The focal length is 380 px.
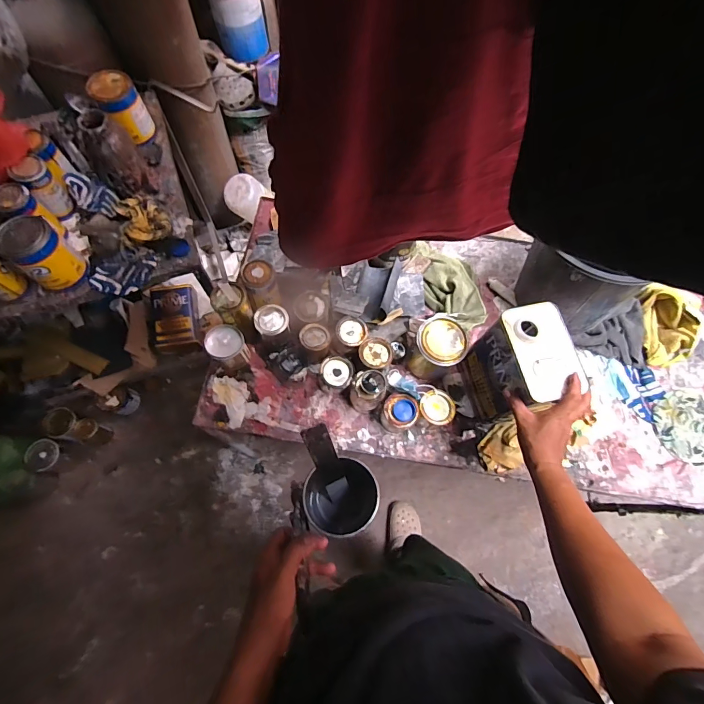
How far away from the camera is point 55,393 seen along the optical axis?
1.317 m

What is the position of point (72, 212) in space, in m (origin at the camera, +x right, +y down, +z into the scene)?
(-0.692, -0.346, 0.931)

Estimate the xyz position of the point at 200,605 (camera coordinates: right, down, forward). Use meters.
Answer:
(-0.524, 0.878, 1.304)

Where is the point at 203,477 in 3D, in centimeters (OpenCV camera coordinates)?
(-58.0, 49.1, 146.6)

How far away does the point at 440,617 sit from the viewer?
357mm

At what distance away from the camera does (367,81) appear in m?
0.214

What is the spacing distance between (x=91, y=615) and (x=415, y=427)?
1316 millimetres

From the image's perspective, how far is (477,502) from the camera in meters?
1.390

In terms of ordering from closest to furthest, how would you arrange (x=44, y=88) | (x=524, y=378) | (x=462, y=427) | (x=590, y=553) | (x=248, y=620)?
(x=248, y=620) < (x=590, y=553) < (x=524, y=378) < (x=462, y=427) < (x=44, y=88)

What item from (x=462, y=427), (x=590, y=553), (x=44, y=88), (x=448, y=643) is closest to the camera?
(x=448, y=643)

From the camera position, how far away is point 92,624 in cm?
125.8

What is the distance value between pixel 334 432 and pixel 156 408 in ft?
3.473

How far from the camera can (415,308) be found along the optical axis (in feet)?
2.840

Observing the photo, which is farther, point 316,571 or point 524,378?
point 524,378

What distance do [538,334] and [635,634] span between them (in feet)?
1.343

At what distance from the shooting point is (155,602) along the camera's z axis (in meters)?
1.371

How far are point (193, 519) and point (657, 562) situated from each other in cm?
176.2

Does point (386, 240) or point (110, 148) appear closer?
point (386, 240)

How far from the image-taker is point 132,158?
0.905 m

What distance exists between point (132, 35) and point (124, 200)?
0.545 metres

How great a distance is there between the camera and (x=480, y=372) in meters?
0.778

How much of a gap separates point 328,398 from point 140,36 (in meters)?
1.162

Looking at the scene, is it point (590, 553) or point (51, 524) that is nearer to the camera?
point (590, 553)
